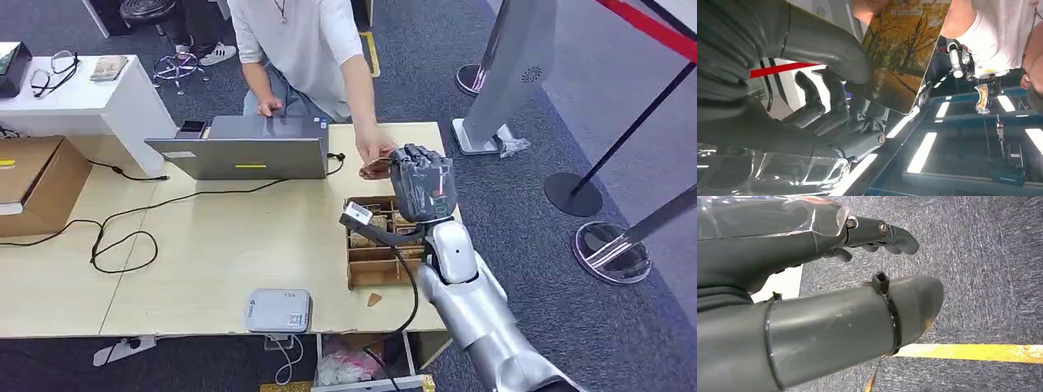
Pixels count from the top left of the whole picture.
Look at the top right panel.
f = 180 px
sensor-to-point [984, 100] distance ... 1.27 m
